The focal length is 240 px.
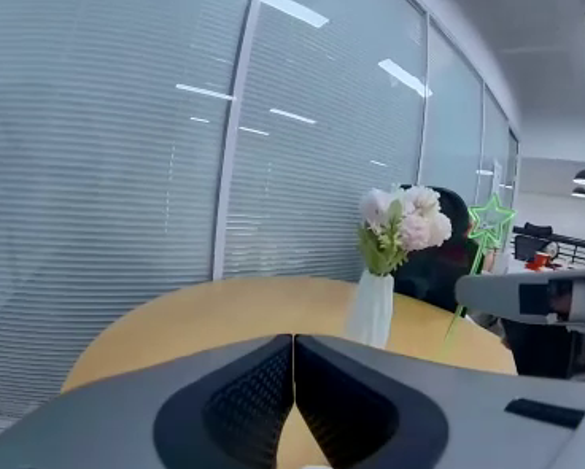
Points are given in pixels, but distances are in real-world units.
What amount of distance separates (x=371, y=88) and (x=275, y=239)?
84.5cm

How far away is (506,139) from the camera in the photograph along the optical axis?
90.64 inches

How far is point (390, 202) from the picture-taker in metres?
0.296

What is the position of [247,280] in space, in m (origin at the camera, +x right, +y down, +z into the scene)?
(-0.158, 0.162, 0.830)

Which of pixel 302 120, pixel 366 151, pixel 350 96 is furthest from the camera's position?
pixel 366 151

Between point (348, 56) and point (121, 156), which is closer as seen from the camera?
point (121, 156)

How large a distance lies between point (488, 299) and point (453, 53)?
2.221m

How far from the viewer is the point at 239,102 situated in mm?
724

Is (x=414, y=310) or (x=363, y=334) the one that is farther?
(x=414, y=310)

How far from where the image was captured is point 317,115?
88.3cm

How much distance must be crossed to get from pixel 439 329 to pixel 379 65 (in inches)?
46.63

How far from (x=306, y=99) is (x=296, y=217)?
0.464m

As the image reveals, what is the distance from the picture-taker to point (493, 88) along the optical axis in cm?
184.1

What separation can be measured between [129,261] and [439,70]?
6.656ft

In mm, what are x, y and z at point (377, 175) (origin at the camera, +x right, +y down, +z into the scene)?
(422, -290, 1128)

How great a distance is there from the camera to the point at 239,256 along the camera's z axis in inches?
33.44

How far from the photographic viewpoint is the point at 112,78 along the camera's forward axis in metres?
0.523

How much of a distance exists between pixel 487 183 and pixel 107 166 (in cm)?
297.2

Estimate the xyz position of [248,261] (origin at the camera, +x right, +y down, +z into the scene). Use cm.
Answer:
(-16.0, 10.0, 87.3)

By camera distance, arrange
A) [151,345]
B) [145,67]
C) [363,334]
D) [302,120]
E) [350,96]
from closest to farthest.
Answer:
[363,334], [151,345], [145,67], [302,120], [350,96]

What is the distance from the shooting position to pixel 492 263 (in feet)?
4.153

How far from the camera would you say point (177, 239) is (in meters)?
0.733

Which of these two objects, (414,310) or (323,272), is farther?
(323,272)
